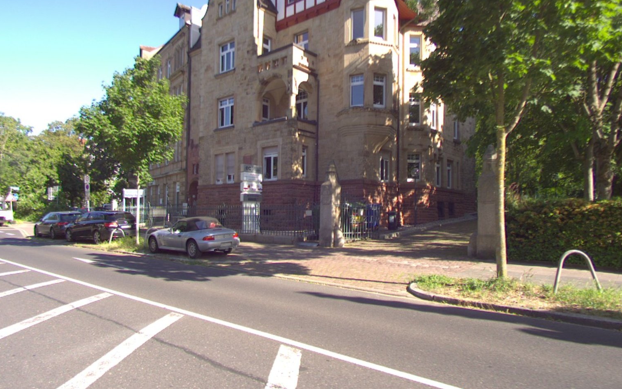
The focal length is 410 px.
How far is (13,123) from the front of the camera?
6060 centimetres

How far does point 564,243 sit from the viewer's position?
10.7 metres

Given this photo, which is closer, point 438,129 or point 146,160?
point 146,160

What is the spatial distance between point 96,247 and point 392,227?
15.4m

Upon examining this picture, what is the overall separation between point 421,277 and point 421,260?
3.08 m

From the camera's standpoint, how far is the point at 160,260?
46.5 ft

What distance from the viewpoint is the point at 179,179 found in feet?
107

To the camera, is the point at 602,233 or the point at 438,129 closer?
the point at 602,233

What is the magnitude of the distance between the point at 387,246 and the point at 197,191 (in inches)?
600

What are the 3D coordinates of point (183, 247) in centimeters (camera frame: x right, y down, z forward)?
(-418, 169, 1323)

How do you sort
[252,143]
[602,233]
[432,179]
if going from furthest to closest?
1. [432,179]
2. [252,143]
3. [602,233]

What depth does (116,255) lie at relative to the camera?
624 inches

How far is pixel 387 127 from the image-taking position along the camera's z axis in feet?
71.9

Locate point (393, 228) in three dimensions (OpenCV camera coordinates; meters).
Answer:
(4.04, 1.64, 20.32)

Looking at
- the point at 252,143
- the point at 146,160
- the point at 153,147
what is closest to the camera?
the point at 153,147

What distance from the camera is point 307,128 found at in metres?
23.4

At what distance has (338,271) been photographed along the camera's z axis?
37.4ft

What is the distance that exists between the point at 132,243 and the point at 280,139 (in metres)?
9.39

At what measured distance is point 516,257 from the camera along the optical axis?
11.4m

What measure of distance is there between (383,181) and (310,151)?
4558 mm

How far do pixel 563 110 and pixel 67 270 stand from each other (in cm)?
1747

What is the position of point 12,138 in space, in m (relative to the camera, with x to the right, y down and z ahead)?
(-41.97, -7.70, 56.05)

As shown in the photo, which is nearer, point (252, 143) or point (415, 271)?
point (415, 271)
